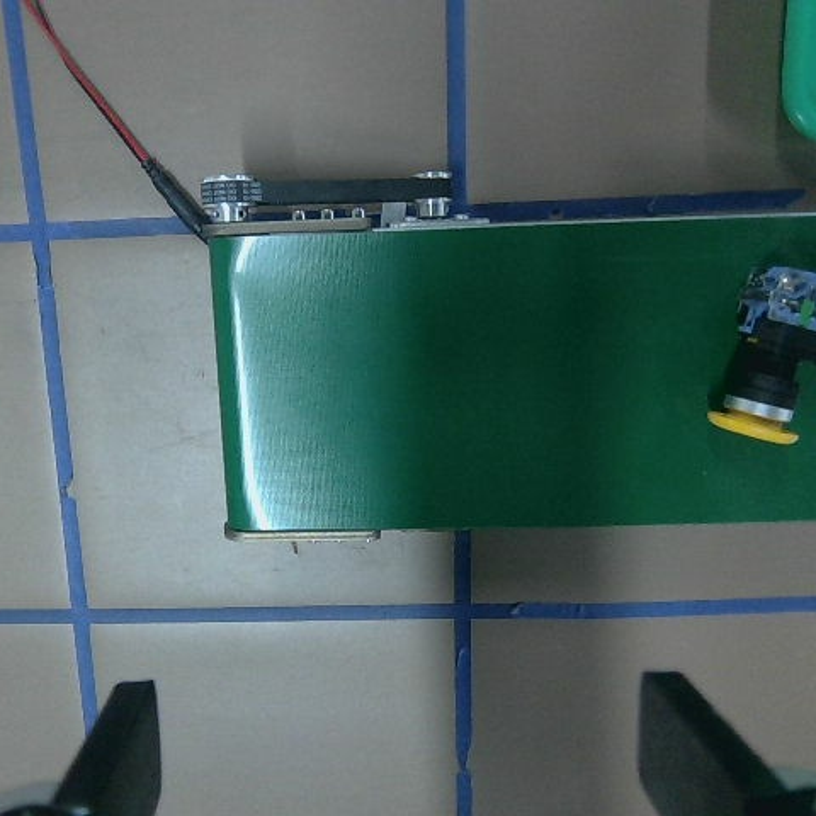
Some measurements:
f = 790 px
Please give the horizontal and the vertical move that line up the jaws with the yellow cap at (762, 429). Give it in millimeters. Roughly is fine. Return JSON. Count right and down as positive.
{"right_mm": 186, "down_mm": -25}
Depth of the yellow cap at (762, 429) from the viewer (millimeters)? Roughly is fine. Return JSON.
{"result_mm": 366}
